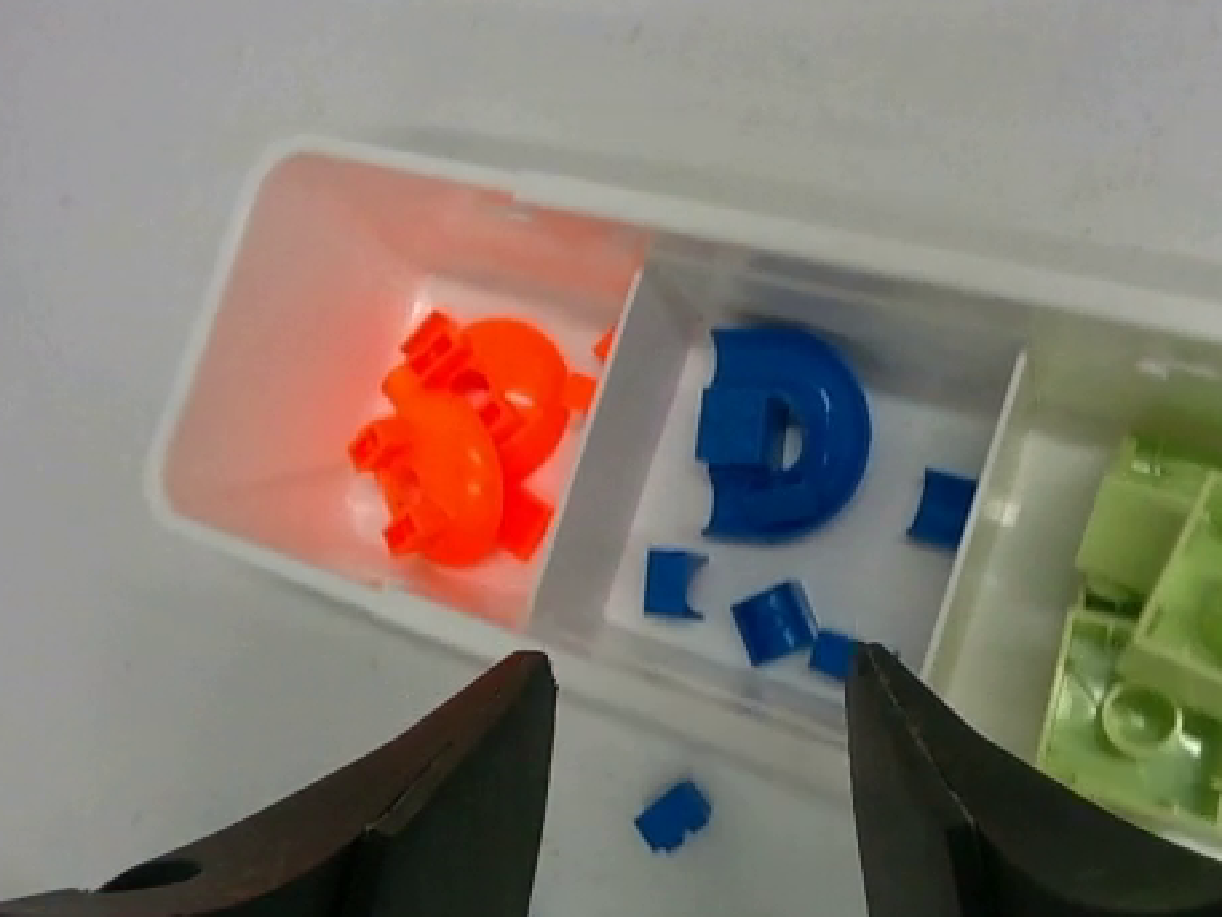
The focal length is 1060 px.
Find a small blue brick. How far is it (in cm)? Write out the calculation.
Location: (680, 814)
Edges: (645, 837), (704, 795)
Size in pixels = √((704 - 645)² + (837 - 795)²) = 72 px
True size ≈ 1.8 cm
Distance = focal length × true size / size in pixels = 1060 × 1.8 / 72 = 26.5 cm
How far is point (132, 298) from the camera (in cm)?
33.9
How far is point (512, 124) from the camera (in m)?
0.302
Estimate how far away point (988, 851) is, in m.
0.076
